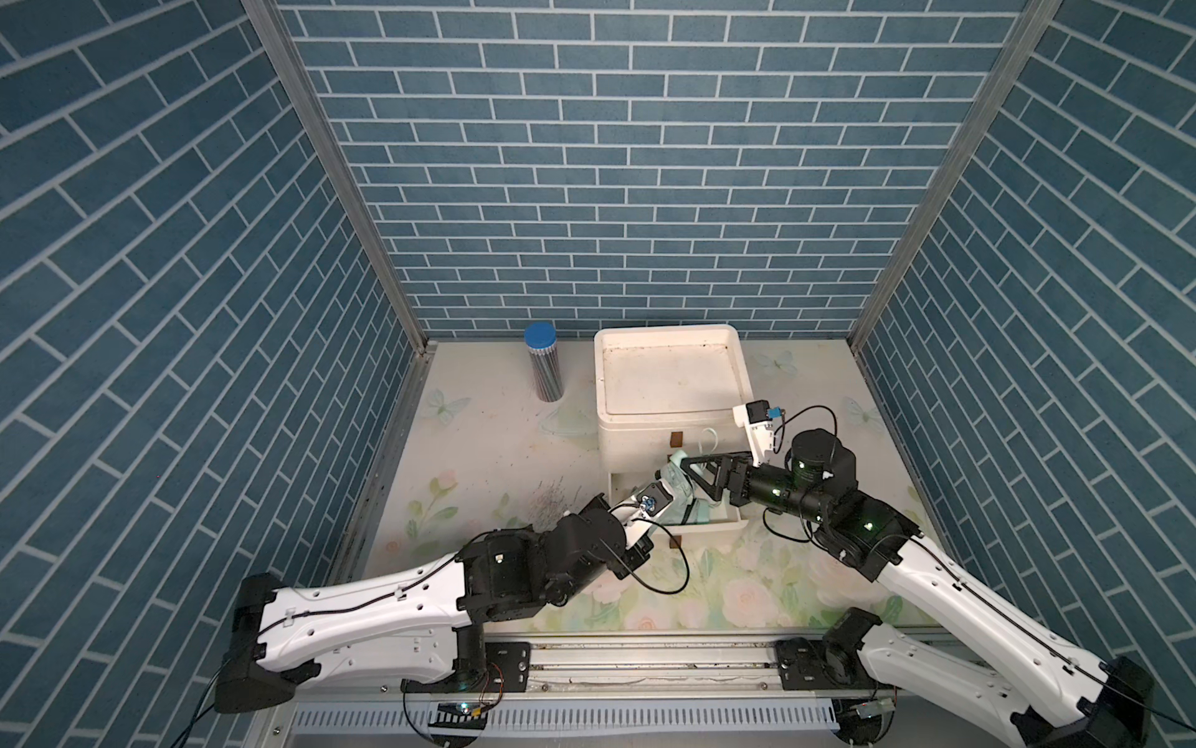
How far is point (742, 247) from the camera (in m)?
1.05
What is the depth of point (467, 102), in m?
0.82
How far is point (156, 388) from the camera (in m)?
0.55
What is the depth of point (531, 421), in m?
1.07
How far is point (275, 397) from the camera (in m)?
0.75
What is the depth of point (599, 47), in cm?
75.7
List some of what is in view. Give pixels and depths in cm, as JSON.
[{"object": "white slotted cable duct", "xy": [813, 713], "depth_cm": 71.7}, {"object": "metal base rail", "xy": [562, 668], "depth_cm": 76.7}, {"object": "blue lid pencil tube", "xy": [540, 338], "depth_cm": 96.1}]
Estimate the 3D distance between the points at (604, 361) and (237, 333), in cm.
56.5
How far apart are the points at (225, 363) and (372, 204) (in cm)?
47.2
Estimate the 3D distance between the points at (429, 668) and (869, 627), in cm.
61.0
